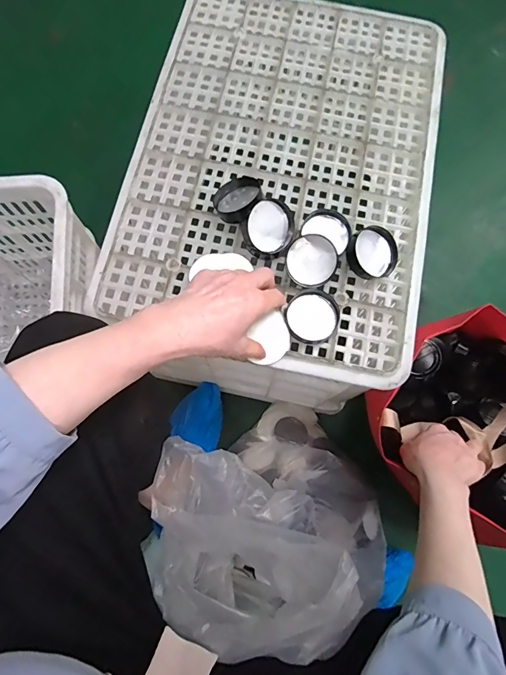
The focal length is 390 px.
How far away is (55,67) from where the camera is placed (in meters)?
1.56

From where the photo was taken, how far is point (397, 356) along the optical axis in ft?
1.57

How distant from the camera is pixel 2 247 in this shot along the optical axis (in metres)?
0.73

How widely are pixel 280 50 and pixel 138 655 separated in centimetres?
78.8

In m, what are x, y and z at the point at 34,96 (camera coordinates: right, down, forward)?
(-0.858, -0.942, 1.541)

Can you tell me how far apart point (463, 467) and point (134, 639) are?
16.42 inches

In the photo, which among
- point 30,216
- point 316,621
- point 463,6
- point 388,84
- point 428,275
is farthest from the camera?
point 463,6

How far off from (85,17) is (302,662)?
2.08m

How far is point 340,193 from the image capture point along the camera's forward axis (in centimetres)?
53.8

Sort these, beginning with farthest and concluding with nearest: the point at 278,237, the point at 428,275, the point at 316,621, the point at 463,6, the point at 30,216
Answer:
the point at 463,6, the point at 428,275, the point at 30,216, the point at 278,237, the point at 316,621

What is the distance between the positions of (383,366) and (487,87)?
3.065 feet

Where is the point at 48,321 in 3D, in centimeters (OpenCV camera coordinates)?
(-21.7, -1.7, 41.7)

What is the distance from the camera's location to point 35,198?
0.59 meters

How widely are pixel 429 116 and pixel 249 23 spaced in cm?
31.0

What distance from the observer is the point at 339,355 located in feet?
1.60

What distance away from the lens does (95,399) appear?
1.126ft

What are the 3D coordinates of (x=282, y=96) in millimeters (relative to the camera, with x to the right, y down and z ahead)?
(42, -350, 572)

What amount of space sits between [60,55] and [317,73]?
1.51 m

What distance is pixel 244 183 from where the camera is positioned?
20.49 inches

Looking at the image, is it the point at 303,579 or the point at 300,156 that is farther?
the point at 300,156

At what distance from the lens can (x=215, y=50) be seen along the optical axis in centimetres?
58.9

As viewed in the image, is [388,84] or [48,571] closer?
[48,571]

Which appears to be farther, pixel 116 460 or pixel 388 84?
pixel 388 84
